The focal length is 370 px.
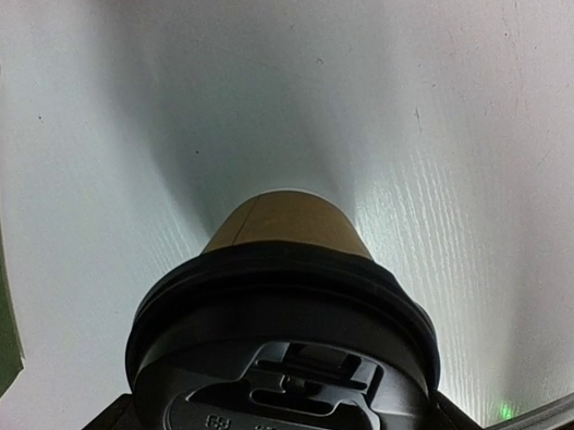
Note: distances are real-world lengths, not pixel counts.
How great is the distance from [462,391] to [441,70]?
0.674ft

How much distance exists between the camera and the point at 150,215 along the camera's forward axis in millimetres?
173

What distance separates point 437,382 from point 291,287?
50 mm

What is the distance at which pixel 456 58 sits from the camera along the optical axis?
0.140m

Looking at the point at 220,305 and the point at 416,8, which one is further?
the point at 416,8

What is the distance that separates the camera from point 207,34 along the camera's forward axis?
14.0 cm

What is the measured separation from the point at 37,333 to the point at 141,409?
0.621 feet

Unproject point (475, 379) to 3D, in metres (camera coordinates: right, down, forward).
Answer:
(0.127, 0.110, 0.214)

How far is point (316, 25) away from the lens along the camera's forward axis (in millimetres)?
138

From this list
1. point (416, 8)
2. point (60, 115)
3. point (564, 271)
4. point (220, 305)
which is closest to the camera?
point (220, 305)

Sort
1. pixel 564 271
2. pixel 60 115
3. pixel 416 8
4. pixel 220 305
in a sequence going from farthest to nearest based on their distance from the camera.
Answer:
pixel 564 271 → pixel 60 115 → pixel 416 8 → pixel 220 305

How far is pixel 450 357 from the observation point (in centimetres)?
20.5

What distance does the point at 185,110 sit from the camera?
0.153 metres

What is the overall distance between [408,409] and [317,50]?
0.131 metres

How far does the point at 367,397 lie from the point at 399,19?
0.138 m

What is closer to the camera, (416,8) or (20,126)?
(416,8)

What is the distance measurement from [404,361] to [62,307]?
20.7 cm

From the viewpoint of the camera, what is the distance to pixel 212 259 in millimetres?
84

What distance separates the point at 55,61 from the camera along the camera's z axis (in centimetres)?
14.2

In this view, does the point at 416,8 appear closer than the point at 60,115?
Yes

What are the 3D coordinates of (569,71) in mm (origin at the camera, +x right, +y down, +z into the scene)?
(136, -71, 137)

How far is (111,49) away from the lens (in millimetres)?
142

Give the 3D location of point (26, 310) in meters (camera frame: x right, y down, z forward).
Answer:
(-0.174, 0.063, 0.203)
